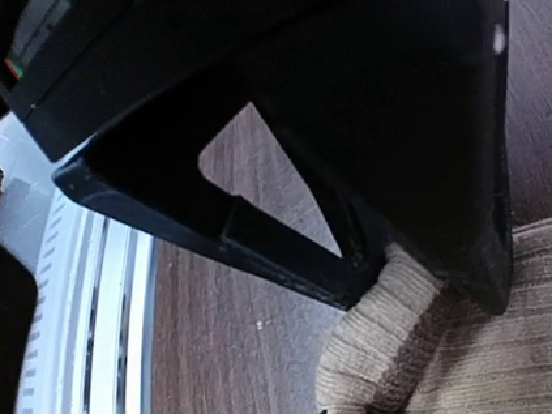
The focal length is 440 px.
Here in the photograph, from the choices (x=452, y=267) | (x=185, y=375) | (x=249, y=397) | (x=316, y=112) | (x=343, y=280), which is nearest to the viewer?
(x=316, y=112)

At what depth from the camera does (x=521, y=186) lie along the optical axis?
0.096 metres

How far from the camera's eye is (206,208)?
75 mm

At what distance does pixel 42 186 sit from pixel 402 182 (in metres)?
0.341

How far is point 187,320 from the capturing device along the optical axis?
6.02 inches

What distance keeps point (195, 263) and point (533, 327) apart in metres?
0.118

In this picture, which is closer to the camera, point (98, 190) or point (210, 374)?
point (98, 190)

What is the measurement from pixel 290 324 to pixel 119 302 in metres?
0.096

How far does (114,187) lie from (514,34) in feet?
0.390

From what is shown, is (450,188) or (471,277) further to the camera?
(471,277)

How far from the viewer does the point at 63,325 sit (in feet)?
0.687

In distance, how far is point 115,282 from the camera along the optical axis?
0.635ft

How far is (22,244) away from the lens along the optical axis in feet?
0.995

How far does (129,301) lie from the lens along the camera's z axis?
0.594ft

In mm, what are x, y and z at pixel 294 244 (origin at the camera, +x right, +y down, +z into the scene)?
(4, 7, 87)

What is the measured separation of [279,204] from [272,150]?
0.081ft

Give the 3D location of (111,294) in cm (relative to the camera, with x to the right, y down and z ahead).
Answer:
(-7.6, 4.0, 19.3)

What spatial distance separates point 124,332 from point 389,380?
124mm

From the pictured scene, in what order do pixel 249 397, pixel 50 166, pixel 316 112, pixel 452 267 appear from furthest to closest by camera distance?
pixel 50 166 > pixel 249 397 > pixel 452 267 > pixel 316 112

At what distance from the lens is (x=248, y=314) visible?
0.136 m

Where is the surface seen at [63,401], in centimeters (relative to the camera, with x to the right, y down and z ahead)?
(-10.5, 9.3, 18.5)

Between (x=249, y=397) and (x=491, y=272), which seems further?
(x=249, y=397)

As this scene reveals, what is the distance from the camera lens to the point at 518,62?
10.9 cm
